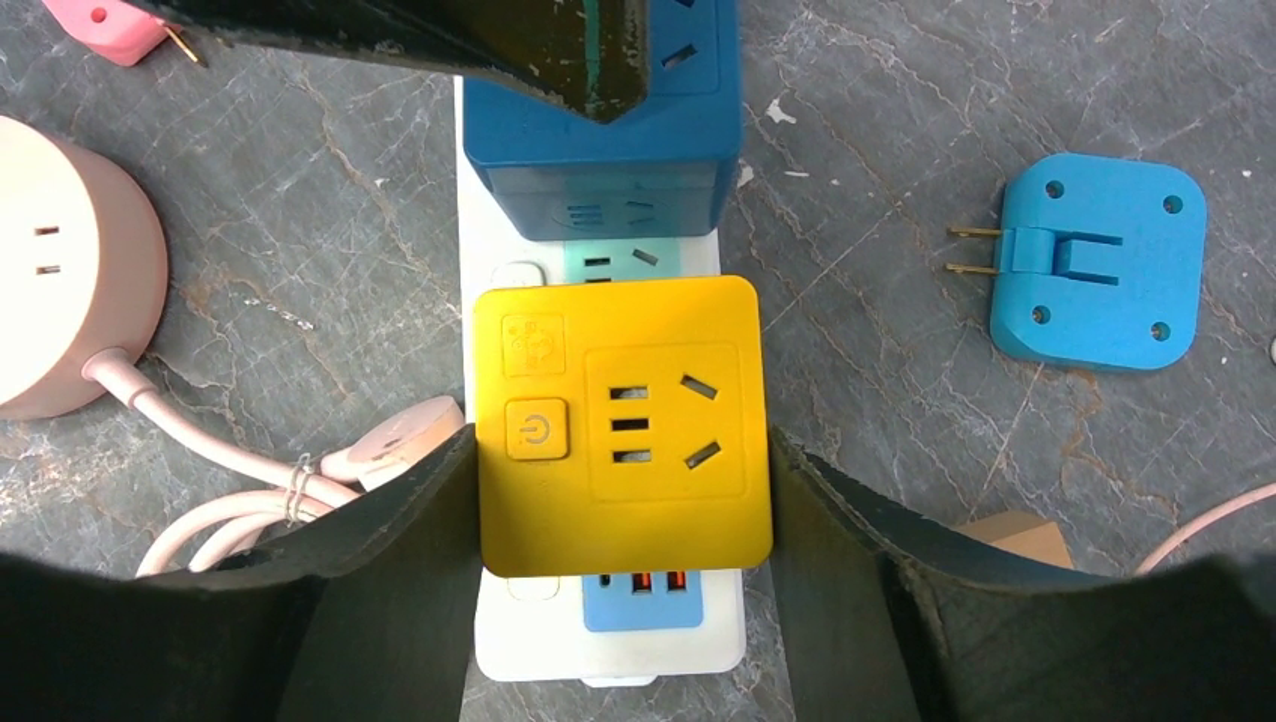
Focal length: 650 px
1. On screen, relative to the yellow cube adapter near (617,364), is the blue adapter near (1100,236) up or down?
up
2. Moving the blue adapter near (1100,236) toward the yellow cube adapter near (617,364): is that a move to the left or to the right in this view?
left
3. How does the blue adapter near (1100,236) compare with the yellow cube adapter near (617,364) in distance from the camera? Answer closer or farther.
farther
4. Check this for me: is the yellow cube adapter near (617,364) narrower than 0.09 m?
Yes
